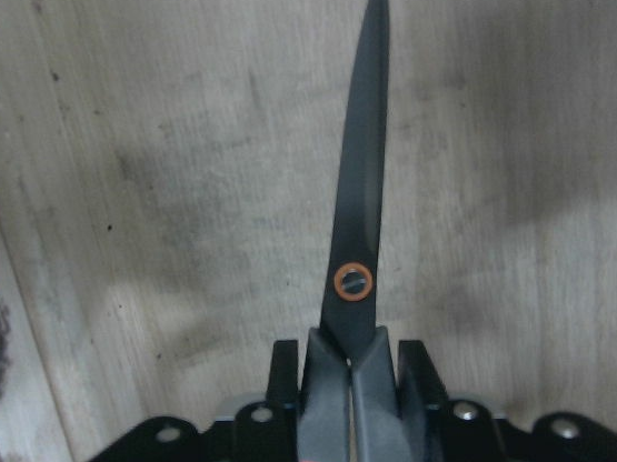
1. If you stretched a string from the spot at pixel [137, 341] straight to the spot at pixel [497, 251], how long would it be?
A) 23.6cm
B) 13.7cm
B) 13.7cm
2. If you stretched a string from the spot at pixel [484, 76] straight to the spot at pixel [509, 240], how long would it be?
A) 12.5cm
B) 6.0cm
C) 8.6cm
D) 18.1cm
B) 6.0cm
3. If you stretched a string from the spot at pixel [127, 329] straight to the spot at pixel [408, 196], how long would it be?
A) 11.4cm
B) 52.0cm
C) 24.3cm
A) 11.4cm
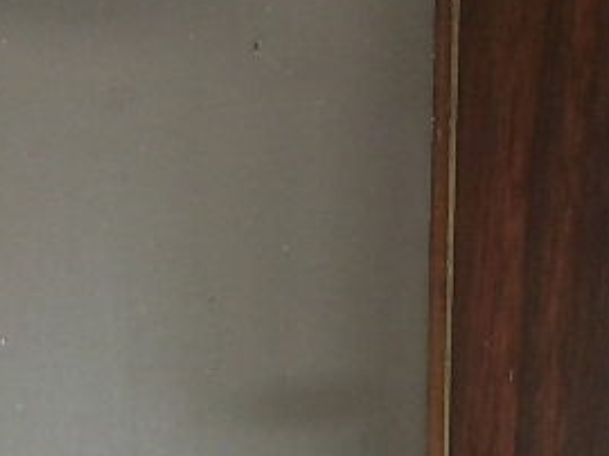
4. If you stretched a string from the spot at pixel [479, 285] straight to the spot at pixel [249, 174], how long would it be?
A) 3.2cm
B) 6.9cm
B) 6.9cm
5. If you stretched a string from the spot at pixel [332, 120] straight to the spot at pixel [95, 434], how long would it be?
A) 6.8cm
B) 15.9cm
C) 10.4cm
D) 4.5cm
C) 10.4cm
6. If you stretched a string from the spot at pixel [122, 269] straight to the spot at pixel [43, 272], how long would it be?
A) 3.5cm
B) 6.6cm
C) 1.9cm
C) 1.9cm
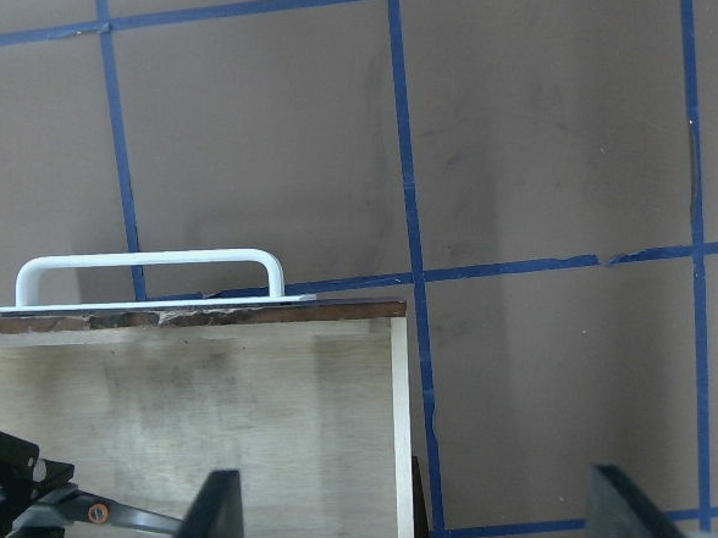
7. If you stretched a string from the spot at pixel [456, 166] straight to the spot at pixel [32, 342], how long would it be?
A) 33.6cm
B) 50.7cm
A) 33.6cm
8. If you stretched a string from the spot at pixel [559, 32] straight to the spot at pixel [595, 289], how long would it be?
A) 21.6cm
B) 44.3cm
A) 21.6cm
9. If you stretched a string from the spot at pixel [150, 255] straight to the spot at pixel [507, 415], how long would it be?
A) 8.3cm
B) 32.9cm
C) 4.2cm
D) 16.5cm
B) 32.9cm
